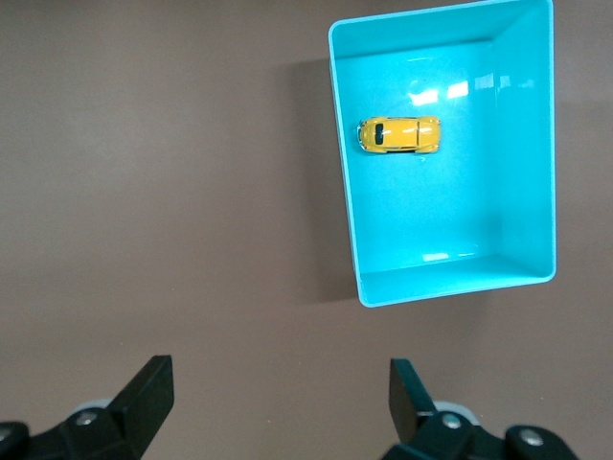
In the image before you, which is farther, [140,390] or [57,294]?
[57,294]

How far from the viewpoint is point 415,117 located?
1.597 ft

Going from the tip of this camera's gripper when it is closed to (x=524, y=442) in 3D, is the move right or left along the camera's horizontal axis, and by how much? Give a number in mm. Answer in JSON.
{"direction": "right", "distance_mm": 66}

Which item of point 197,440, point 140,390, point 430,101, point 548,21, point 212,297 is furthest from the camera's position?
point 197,440

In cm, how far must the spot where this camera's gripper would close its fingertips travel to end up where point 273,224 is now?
37.1

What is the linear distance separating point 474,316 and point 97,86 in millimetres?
626

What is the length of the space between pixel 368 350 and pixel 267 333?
155 mm

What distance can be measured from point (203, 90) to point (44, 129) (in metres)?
0.222

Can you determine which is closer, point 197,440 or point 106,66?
point 106,66

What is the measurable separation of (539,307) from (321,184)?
1.253ft

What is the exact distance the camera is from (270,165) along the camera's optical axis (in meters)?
0.513

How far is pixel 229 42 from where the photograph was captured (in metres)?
0.484

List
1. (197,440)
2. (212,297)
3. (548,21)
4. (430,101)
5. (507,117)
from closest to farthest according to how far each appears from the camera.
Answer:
1. (548,21)
2. (507,117)
3. (430,101)
4. (212,297)
5. (197,440)

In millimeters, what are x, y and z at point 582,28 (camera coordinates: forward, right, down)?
(493, 367, -273)

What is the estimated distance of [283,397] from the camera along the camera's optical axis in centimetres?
57.2

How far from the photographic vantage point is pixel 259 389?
22.38 inches

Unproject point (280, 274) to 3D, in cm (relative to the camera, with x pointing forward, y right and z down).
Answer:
(53.9, -4.2, 6.2)

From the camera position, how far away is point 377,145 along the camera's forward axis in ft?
1.577

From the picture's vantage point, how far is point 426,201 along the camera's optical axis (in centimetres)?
52.8

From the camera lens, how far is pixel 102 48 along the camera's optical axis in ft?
1.576

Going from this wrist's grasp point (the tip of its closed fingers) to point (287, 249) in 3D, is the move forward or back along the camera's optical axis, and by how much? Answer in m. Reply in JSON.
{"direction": "forward", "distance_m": 0.369}

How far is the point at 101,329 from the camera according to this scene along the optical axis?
54.4 cm

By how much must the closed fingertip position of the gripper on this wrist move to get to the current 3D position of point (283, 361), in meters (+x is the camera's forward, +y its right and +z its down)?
(0.398, -0.027, 0.138)

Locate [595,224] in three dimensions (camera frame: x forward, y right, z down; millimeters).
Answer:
(540, 422, -10)

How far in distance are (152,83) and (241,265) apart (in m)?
0.274

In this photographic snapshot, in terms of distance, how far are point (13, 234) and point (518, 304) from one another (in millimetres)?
743

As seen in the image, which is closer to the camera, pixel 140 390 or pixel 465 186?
pixel 140 390
